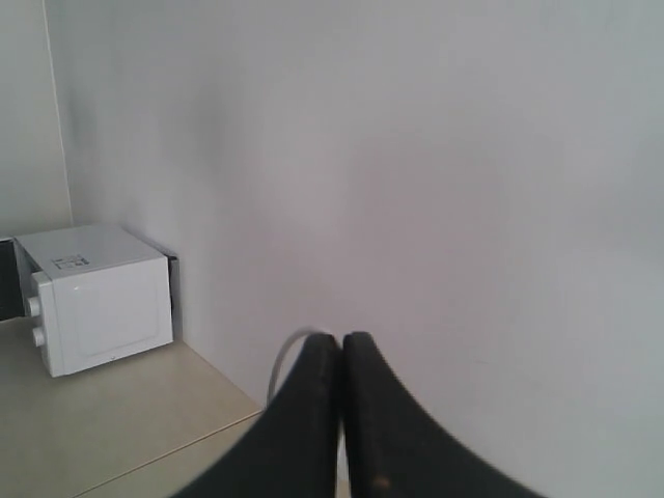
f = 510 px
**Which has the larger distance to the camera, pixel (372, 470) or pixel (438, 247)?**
Pixel (438, 247)

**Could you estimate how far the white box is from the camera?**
~125.6 centimeters

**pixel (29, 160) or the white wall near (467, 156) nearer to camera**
The white wall near (467, 156)

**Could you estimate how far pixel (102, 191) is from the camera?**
~170.3 centimeters

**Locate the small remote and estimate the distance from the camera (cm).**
I can't find the small remote in this picture.

